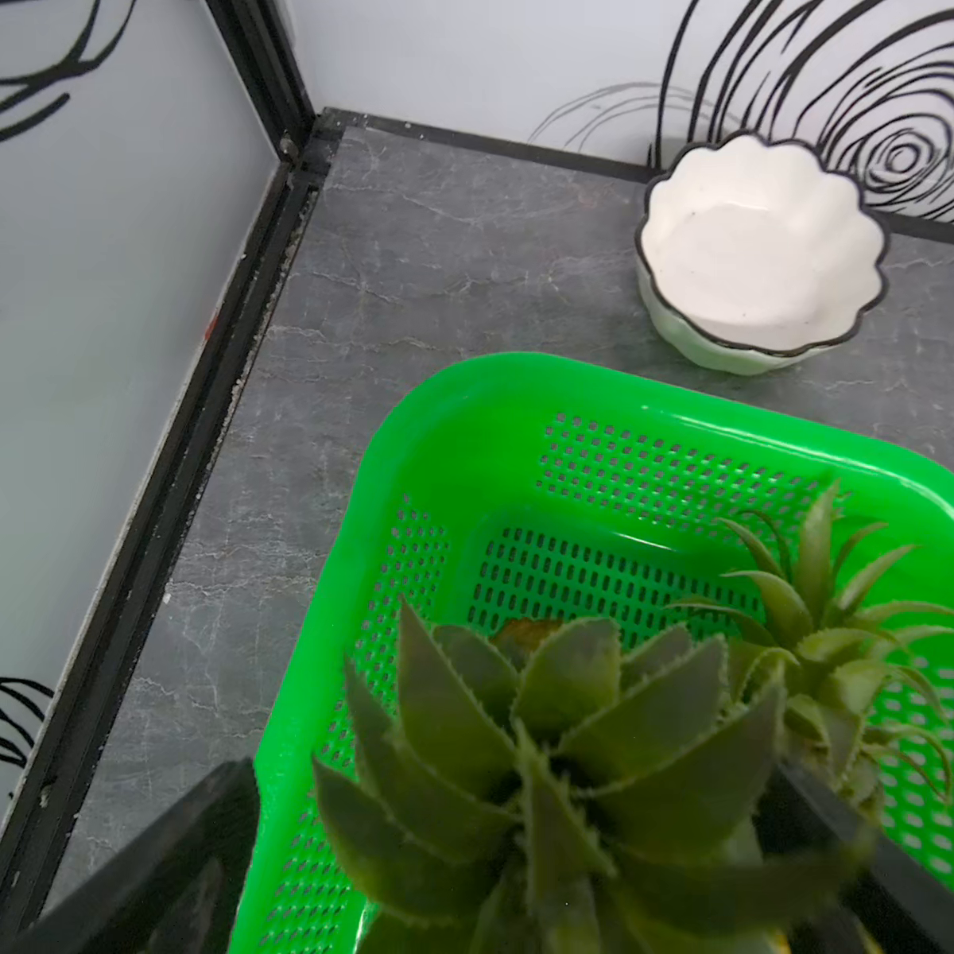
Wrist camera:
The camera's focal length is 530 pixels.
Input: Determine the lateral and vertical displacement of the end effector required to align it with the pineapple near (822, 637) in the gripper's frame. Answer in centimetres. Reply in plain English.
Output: The alignment correction needed for the pineapple near (822, 637) in the gripper frame is 11.6 cm right and 4.6 cm down.
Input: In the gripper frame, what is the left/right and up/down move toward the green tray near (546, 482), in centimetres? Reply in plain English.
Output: To line the gripper up with the green tray near (546, 482) in its own frame, it should move 2.3 cm right and 3.4 cm down.
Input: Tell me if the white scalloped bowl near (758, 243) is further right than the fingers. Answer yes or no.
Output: Yes.
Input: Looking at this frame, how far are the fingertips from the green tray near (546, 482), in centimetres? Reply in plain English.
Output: The separation between the fingertips and the green tray near (546, 482) measures 18.4 cm.
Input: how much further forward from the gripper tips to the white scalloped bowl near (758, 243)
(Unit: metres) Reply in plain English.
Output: Ignoring sideways offset, the white scalloped bowl near (758, 243) is ahead of the fingertips along the approach axis by 0.306 m.
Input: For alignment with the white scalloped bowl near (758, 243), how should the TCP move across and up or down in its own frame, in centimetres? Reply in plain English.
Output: The alignment correction needed for the white scalloped bowl near (758, 243) in the end effector's frame is 16.4 cm right and 6.2 cm up.
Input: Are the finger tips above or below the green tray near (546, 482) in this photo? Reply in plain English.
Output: The finger tips appear below the green tray near (546, 482) in the photo.
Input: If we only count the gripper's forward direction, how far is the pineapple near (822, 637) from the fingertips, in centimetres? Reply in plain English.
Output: To be level with the pineapple near (822, 637), the gripper must still advance 8.6 cm.
